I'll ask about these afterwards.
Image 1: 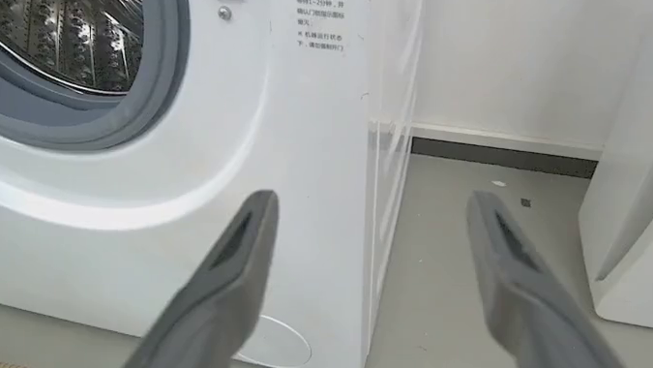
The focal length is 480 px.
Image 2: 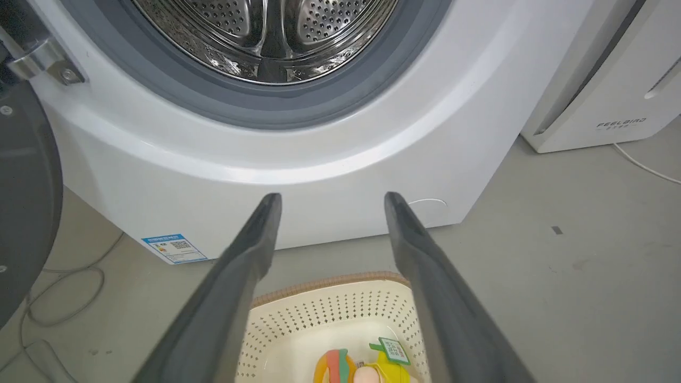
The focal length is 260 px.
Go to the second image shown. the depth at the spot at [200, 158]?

From the lens, the spot at [200, 158] is about 34.1 centimetres away.

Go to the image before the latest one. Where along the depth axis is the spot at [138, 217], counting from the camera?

From where the picture was taken, the spot at [138, 217] is about 47.5 centimetres away.

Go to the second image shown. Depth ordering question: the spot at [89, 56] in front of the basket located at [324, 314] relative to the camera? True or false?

true

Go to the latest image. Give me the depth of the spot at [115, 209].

Looking through the camera, the spot at [115, 209] is about 36.9 centimetres away.

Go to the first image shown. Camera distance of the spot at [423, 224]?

The camera is separated from the spot at [423, 224] by 82.4 centimetres.

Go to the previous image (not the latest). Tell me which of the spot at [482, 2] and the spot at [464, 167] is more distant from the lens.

Of the pair the spot at [482, 2] and the spot at [464, 167], the one farther out is the spot at [464, 167].

